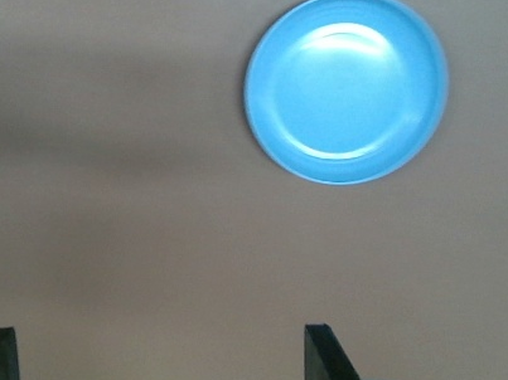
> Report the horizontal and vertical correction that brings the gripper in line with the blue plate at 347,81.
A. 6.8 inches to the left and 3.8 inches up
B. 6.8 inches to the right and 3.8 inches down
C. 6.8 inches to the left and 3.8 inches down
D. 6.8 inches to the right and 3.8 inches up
D.
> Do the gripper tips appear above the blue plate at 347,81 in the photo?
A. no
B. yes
A.
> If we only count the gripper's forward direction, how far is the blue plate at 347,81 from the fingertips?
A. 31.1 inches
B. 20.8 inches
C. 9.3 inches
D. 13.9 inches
D.
